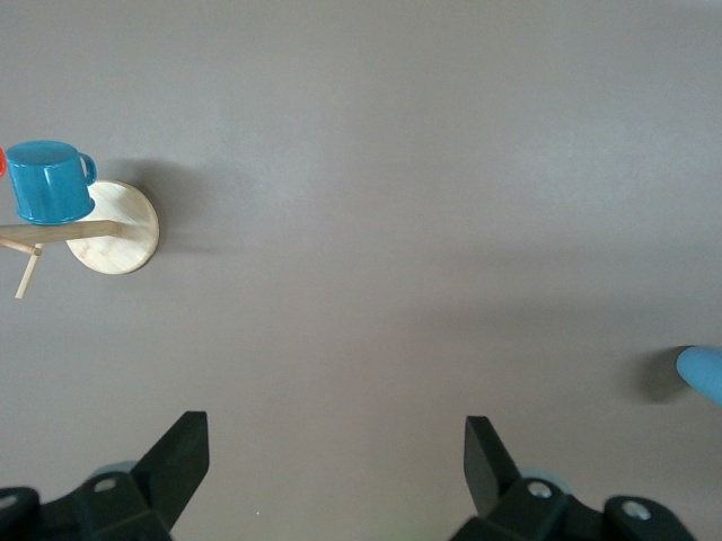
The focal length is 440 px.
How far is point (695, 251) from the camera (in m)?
0.606
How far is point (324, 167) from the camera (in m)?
0.594
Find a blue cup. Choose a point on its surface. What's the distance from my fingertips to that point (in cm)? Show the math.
Where the fingertips would meet: at (337, 440), depth ≈ 16.4 cm
Blue cup: at (51, 179), depth ≈ 45.5 cm
Forward = object depth − fingertip depth = 45.5 − 16.4 = 29.1 cm
Right of the fingertips ≈ -31.9 cm
Down from the fingertips ≈ -16.3 cm
Total distance = √(forward² + right² + down²) = √(29.1² + (-31.9)² + (-16.3)²) = 46.2 cm
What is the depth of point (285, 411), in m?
0.647
